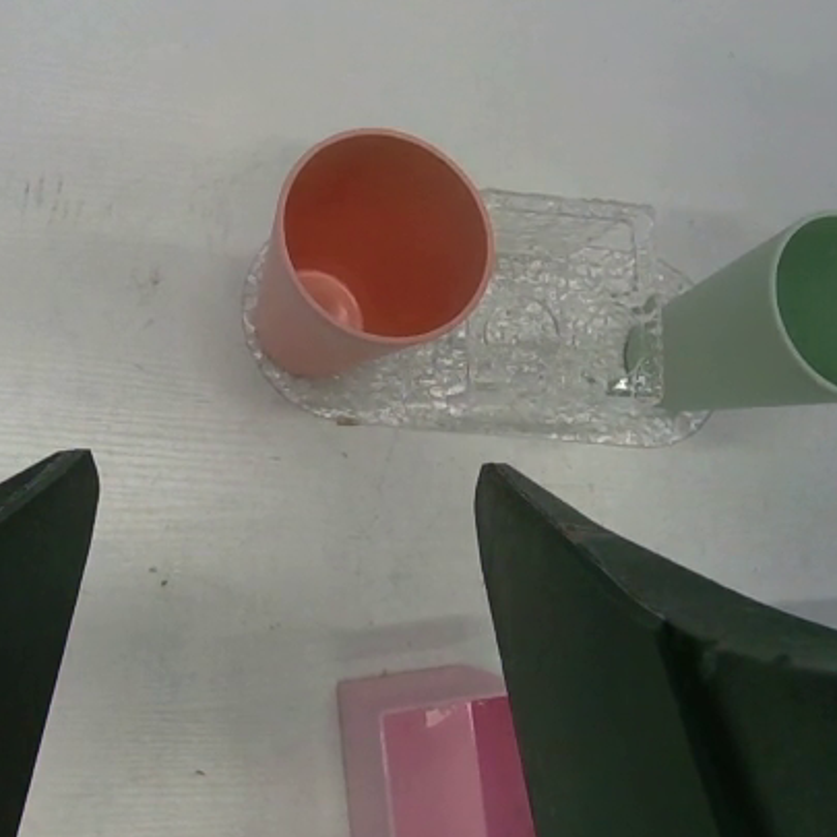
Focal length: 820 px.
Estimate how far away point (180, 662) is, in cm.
39.1
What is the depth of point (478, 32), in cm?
49.5
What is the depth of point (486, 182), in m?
0.478
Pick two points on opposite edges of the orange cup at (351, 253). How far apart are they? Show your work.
Actual span ≈ 8.7 cm
Edge pixels: (271, 235), (486, 285)
Span in the image = √((486 − 271)² + (285 − 235)²) = 221 px
